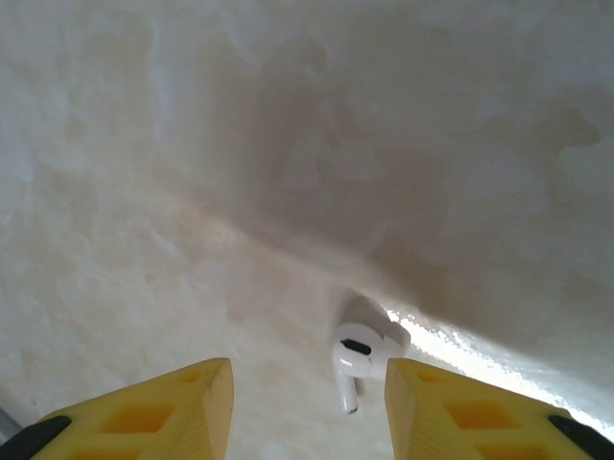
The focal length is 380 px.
Is the target, the white earbud, left or right of where the fingers are? Return JSON. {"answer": "right"}
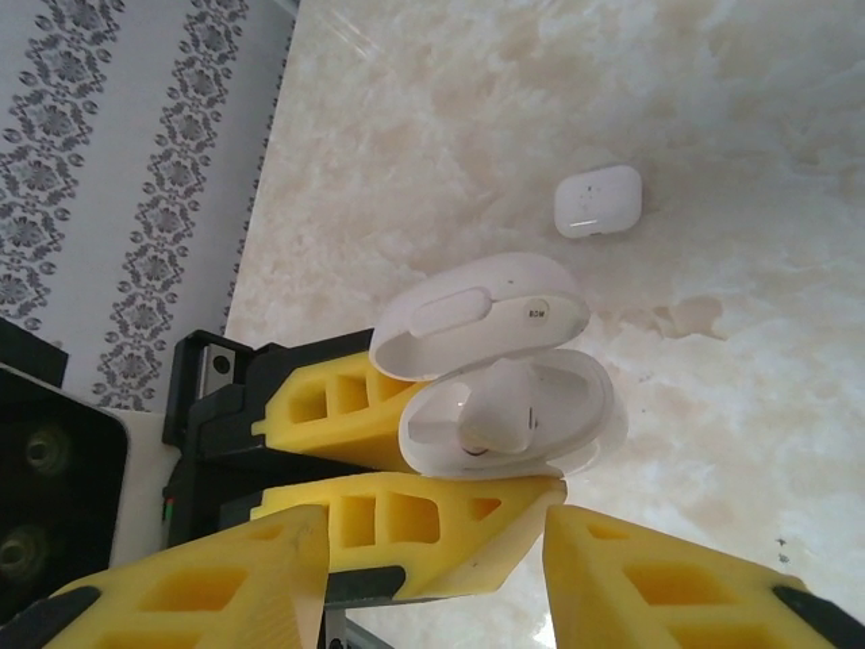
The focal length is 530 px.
Is the target, the white charging case at [511, 404], left or right of where the fingers are? Return JSON. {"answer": "right"}
